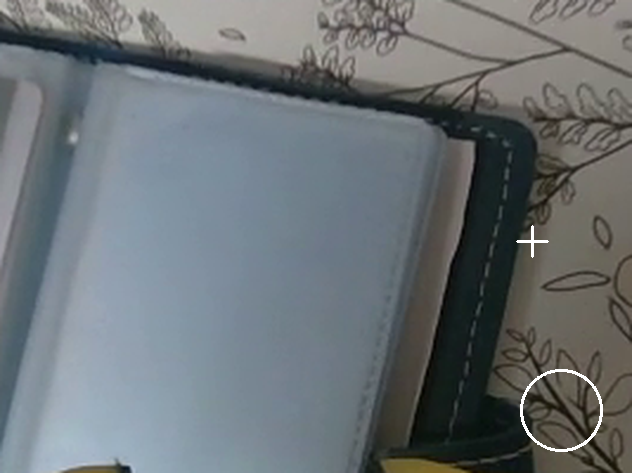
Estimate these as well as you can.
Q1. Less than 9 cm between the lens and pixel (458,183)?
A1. no

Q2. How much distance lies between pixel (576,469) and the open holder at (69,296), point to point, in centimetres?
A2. 8.2 cm

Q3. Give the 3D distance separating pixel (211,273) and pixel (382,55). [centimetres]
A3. 4.5 cm

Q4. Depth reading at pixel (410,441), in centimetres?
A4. 13.8 cm

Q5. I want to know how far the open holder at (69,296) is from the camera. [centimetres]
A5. 14.9 cm

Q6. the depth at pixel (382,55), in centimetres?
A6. 15.2 cm

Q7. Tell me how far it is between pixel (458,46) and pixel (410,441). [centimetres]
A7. 6.2 cm

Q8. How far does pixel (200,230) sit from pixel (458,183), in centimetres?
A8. 4.0 cm

